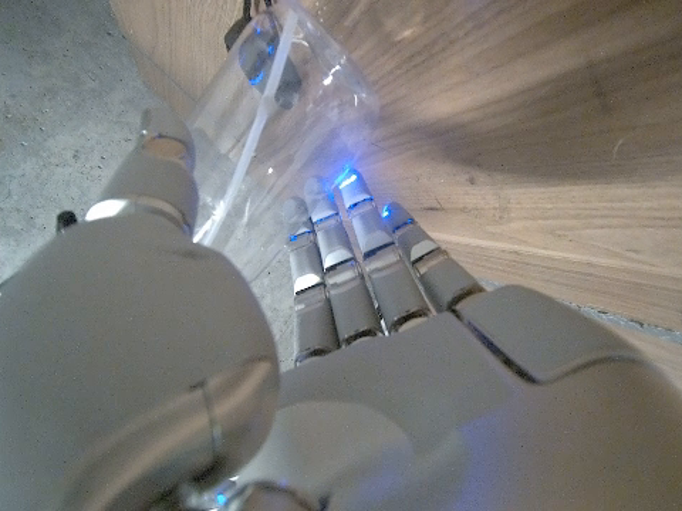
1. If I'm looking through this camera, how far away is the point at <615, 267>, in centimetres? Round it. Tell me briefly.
In camera coordinates, the point at <615, 267> has a depth of 19cm.
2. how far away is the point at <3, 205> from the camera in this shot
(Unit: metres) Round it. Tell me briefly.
Seen from the camera, the point at <3, 205> lies at a depth of 0.62m.
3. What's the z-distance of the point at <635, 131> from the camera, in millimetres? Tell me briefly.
The distance from the camera to the point at <635, 131> is 118mm.
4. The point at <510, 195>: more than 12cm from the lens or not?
Yes.
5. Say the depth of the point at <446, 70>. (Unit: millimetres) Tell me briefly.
From where the picture was taken, the point at <446, 70> is about 153mm away.
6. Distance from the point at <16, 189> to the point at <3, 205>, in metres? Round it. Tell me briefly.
The distance from the point at <3, 205> to the point at <16, 189> is 0.03m.
